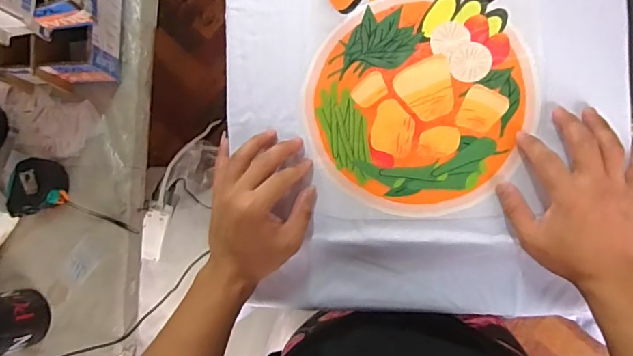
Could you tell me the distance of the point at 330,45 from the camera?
0.514 metres

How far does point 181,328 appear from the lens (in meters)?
0.435

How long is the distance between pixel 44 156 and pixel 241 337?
0.498 metres

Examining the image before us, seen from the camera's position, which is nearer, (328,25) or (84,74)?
(328,25)

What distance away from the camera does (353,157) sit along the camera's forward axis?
0.501 metres

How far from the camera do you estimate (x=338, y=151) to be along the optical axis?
1.654 feet

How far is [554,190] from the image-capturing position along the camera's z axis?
43.0 cm

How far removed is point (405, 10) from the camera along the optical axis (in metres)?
0.506

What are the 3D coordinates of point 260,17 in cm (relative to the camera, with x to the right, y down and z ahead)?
(-6.1, -17.4, 52.6)

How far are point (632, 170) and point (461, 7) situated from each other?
0.743 ft

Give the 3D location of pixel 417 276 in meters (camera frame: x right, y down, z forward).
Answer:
(0.101, 0.098, 0.482)

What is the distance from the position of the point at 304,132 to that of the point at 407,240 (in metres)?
0.153

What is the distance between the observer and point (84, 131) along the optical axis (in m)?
0.701

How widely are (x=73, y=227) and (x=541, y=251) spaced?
60.2 cm

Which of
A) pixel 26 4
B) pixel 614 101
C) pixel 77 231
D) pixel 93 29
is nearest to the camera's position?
pixel 614 101

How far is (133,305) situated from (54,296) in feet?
0.377

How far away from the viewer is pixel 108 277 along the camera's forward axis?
2.204 feet

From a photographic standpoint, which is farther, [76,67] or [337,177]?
[76,67]

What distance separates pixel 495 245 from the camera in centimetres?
47.2

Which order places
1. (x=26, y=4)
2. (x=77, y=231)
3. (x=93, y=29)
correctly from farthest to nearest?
(x=77, y=231) > (x=93, y=29) > (x=26, y=4)

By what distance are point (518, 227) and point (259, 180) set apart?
9.68 inches

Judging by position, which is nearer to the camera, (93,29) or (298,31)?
(298,31)

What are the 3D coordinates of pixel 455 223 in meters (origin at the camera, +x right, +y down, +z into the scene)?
(0.136, 0.044, 0.475)
